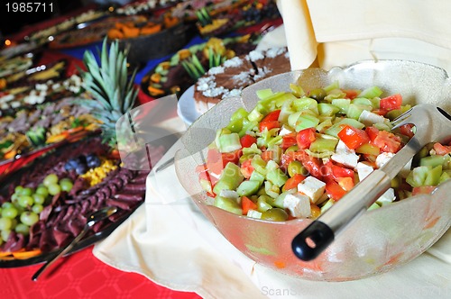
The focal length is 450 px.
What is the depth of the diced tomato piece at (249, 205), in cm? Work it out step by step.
Edge pixels: (245, 196), (245, 214)
Actual size: about 2.2 cm
Size in pixels = 214 - 196 = 18 px
Depth = focal length * actual size / size in pixels = 450 * 2.2 / 18 = 55.0 cm
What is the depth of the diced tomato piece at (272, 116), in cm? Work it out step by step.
Edge pixels: (261, 121), (280, 110)
Actual size: about 3.4 cm
Size in pixels = sqrt((280 - 261)^2 + (121 - 110)^2) = 22 px
Depth = focal length * actual size / size in pixels = 450 * 3.4 / 22 = 69.5 cm
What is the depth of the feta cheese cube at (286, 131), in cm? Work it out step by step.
Edge pixels: (281, 127), (292, 132)
Actual size: about 1.7 cm
Size in pixels = sqrt((292 - 281)^2 + (132 - 127)^2) = 12 px
Depth = focal length * actual size / size in pixels = 450 * 1.7 / 12 = 63.8 cm
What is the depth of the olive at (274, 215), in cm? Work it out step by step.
Edge pixels: (261, 215), (288, 215)
Actual size: about 3.0 cm
Size in pixels = 288 - 261 = 27 px
Depth = focal length * actual size / size in pixels = 450 * 3.0 / 27 = 50.0 cm
